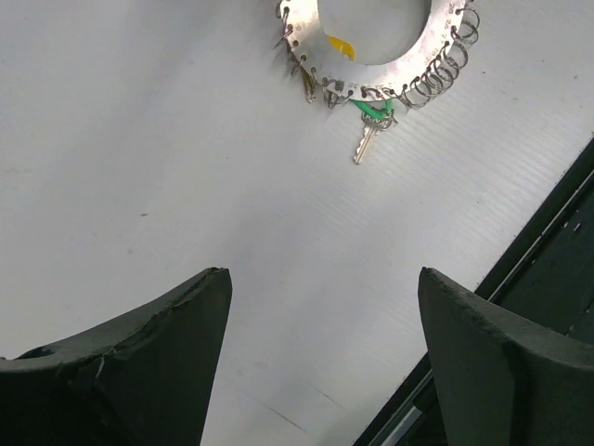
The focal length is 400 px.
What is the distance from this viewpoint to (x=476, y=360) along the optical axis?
88mm

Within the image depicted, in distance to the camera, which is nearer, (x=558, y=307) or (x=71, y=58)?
(x=558, y=307)

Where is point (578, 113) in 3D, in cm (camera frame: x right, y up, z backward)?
(22.7, 8.8, -30.7)

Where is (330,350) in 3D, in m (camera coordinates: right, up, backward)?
(0.031, -0.115, -0.361)

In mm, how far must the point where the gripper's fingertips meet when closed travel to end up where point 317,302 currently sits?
214

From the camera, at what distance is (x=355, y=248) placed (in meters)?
0.346

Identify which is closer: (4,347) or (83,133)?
(83,133)

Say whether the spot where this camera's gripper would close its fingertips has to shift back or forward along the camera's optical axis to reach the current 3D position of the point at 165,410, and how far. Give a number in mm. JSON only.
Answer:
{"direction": "back", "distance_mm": 55}

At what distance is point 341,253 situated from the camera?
348mm

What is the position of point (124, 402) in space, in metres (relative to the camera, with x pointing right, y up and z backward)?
(-0.031, -0.033, -0.076)

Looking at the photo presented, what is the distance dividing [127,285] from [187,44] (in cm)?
21.8

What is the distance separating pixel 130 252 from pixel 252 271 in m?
0.113

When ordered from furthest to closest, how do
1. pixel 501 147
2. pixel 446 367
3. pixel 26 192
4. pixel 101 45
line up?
pixel 26 192 > pixel 101 45 > pixel 501 147 > pixel 446 367

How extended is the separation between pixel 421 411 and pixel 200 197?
27.6cm

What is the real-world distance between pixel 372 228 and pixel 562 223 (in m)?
0.161

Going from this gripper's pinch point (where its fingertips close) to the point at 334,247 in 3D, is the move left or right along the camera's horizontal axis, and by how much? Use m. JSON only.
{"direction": "right", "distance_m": 0.023}

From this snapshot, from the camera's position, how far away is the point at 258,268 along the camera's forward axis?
0.360m

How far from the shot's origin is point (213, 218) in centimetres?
35.9

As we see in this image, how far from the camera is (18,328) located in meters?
0.397

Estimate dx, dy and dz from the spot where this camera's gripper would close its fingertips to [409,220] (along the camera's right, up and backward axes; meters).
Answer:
(0.086, 0.022, -0.188)

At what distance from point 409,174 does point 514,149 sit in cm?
8.7

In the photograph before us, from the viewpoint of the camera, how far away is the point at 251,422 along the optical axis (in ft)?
1.248

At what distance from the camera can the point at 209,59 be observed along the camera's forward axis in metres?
0.341

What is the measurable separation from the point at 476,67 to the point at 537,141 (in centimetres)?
7.8

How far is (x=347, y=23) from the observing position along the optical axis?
323 millimetres

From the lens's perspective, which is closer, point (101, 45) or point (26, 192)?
point (101, 45)

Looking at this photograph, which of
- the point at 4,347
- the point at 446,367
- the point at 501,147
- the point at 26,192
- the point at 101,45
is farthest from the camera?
the point at 4,347
